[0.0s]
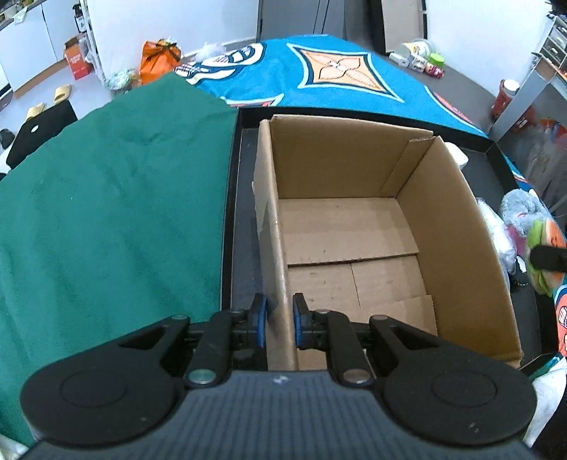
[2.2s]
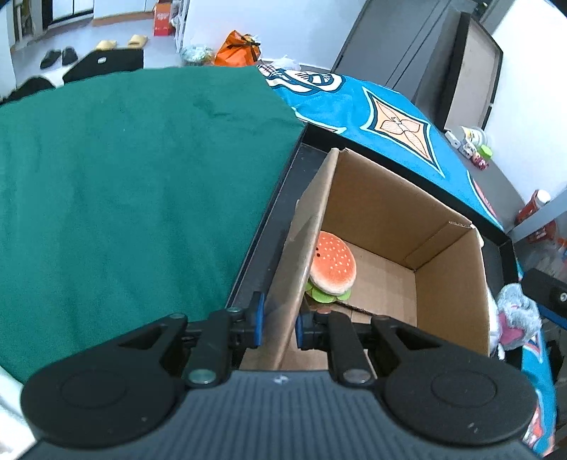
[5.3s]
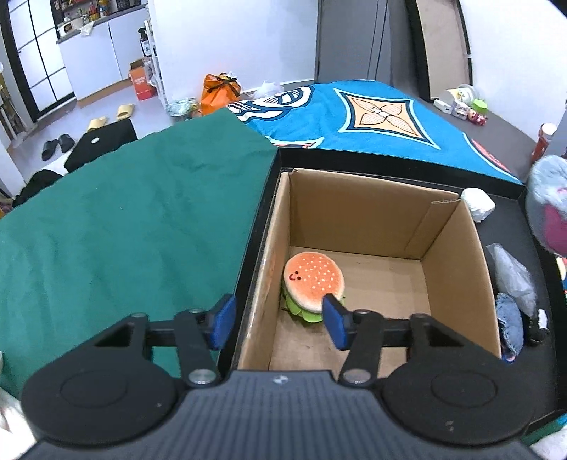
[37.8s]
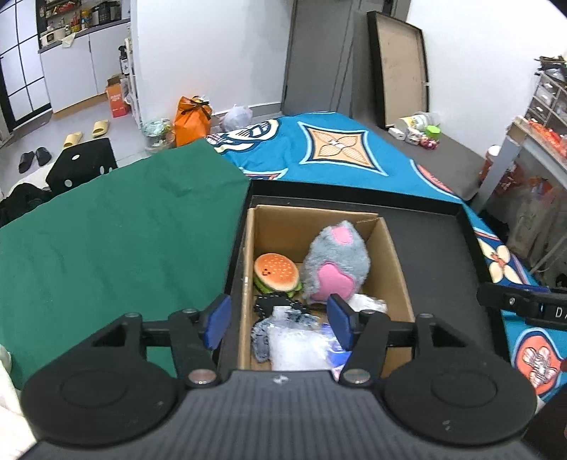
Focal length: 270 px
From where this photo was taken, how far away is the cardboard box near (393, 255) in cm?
25.2

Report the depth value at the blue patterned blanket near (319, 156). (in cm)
53.6

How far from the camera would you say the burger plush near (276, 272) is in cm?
29.1

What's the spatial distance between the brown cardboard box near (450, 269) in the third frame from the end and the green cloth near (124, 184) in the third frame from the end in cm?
32.2

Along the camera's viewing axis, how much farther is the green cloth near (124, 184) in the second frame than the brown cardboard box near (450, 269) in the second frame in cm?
3.4

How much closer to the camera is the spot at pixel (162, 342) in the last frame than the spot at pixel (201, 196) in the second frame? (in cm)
16.2

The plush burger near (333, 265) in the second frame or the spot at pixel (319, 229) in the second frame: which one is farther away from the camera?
plush burger near (333, 265) in the second frame

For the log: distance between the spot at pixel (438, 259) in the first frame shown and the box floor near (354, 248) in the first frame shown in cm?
7.3

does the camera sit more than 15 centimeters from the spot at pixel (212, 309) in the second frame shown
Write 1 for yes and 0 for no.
1

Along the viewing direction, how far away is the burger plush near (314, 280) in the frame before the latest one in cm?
19.7

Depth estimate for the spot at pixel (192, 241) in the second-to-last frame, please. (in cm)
28.2

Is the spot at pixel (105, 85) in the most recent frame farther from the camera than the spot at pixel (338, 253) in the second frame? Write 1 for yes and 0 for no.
1

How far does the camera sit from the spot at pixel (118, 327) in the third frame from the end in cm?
16.8

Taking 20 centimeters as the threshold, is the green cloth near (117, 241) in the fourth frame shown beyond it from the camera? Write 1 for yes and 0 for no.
1

